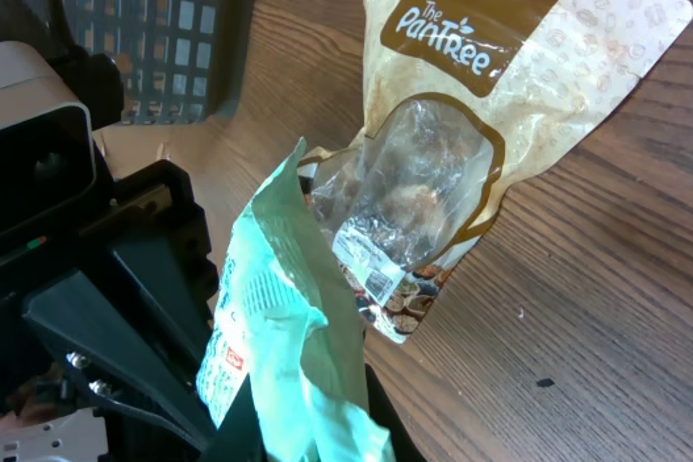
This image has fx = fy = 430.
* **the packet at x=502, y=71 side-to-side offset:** Right 0.077 m
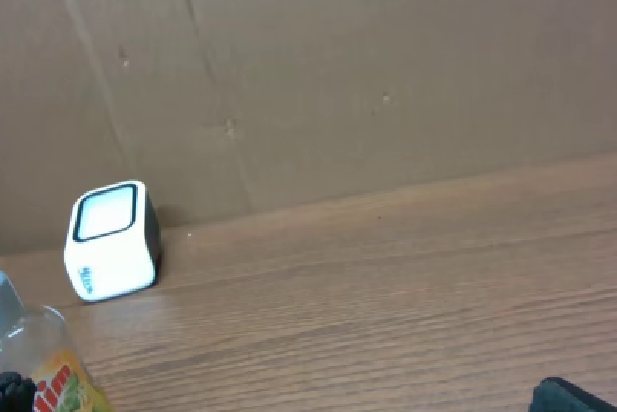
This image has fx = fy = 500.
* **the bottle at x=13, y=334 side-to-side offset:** Left 0.146 m
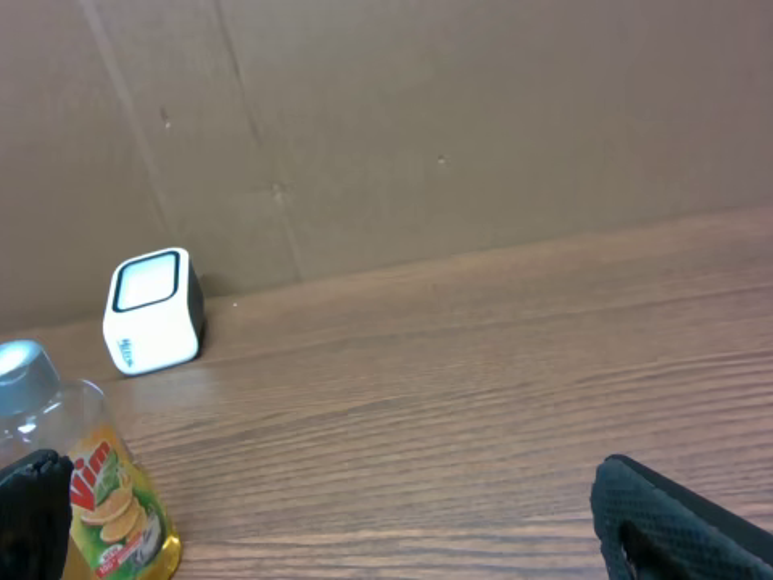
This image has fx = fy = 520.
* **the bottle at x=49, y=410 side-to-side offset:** Left 0.146 m
